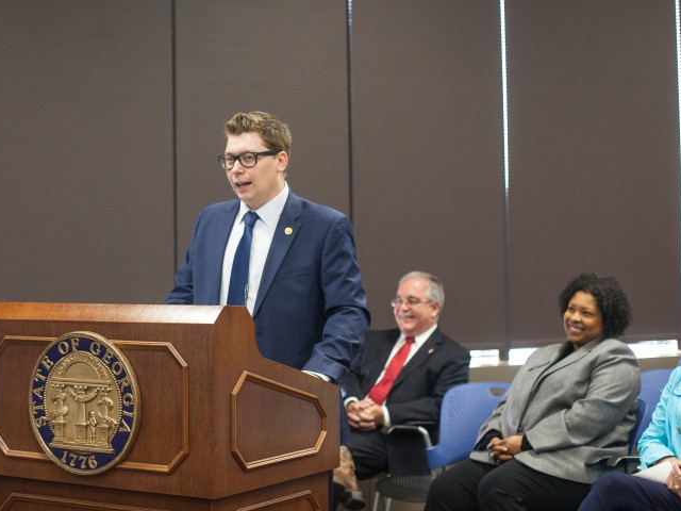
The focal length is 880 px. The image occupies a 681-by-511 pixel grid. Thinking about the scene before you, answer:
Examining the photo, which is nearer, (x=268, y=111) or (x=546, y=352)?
(x=546, y=352)

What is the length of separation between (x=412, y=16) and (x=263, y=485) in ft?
12.3

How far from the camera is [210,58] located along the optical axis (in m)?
4.65

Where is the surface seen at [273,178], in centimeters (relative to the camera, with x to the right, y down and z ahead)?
(-19, -22, 249)

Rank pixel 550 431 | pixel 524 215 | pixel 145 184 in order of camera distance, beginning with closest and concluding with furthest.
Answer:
pixel 550 431 → pixel 145 184 → pixel 524 215

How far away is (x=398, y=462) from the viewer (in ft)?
13.9

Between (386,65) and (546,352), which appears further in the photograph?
(386,65)

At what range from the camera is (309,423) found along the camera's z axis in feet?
7.07

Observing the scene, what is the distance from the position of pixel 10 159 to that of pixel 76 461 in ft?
8.82

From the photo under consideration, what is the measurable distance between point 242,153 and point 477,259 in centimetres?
306

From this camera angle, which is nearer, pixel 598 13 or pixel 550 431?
pixel 550 431

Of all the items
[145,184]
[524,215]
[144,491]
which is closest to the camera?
[144,491]

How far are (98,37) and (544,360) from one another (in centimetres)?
268

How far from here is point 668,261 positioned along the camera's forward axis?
226 inches

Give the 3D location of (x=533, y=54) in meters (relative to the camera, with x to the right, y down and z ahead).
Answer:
(1.20, -1.25, 5.47)

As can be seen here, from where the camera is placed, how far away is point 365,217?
16.4 feet

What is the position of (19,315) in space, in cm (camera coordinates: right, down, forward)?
(-75, 14, 204)

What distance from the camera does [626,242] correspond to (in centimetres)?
565

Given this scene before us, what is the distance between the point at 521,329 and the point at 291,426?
349 cm

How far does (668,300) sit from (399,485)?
2.55m

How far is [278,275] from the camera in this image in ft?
8.06

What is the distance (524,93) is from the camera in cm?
543

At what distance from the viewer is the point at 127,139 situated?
14.7 ft
